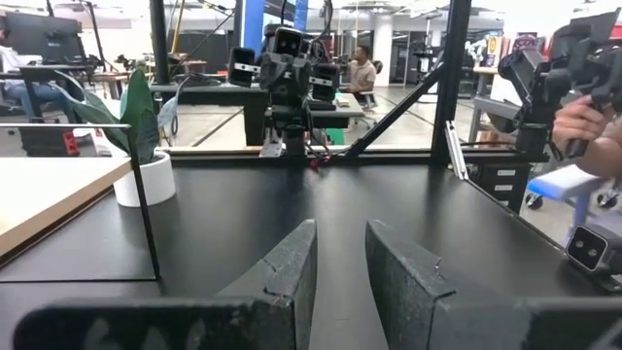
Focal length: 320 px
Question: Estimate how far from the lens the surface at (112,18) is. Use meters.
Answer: ~4.271 meters.

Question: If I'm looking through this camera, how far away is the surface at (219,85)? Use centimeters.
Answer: ~116.5 centimeters.

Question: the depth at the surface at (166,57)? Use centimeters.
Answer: ~117.9 centimeters.

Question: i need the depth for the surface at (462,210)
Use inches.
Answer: ~21.5 inches.

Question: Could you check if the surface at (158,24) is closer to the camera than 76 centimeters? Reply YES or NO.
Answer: NO.

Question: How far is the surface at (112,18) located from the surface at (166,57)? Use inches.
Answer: ~164.5 inches.

